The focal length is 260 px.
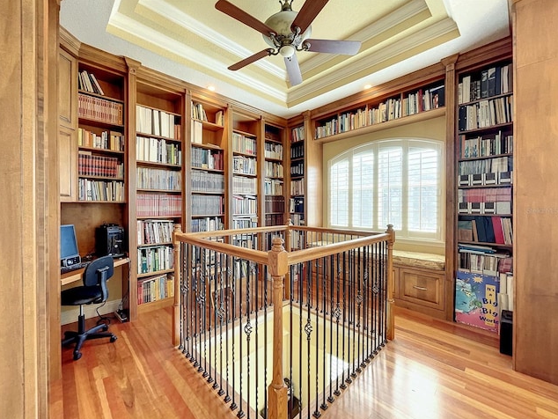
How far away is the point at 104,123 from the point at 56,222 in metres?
1.37

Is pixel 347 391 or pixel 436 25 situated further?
pixel 436 25

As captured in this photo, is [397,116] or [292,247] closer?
[397,116]

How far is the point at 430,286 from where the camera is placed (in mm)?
2982

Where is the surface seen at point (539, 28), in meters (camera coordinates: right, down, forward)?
(1.92, -1.33, 1.91)

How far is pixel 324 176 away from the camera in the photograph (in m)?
4.64

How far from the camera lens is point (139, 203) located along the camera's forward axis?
3055mm

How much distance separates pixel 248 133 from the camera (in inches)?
172

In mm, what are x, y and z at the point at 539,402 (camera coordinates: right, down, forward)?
(1717, 1271, 1704)

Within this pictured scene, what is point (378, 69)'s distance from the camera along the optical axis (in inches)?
121

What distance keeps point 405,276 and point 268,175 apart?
2.62m

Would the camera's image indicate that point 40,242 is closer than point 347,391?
Yes

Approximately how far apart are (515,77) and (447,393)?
7.88ft

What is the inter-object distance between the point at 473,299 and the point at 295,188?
9.67ft

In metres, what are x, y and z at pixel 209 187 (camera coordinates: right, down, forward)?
(-1.01, -0.31, 3.73)

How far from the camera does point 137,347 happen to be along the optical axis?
7.71 ft

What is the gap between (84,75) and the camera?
8.86 feet

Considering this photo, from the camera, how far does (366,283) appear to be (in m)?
2.26

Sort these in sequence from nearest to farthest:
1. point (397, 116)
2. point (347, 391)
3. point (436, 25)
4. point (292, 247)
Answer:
point (347, 391), point (436, 25), point (397, 116), point (292, 247)

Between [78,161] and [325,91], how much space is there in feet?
10.2

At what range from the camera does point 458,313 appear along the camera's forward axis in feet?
9.17

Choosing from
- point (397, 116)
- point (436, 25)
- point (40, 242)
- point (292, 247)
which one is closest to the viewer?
point (40, 242)

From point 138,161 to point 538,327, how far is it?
13.2ft
